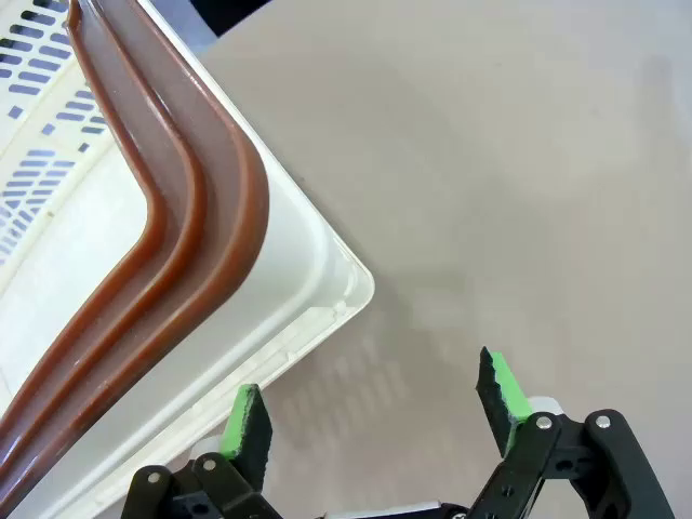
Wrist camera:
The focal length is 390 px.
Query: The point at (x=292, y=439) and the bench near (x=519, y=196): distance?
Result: approximately 22.2 cm
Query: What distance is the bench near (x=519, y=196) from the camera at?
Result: approximately 24.1 cm
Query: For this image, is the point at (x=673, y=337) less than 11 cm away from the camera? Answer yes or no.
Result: no
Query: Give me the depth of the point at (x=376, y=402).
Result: approximately 23.9 cm
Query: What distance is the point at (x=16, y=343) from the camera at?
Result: approximately 28.8 cm
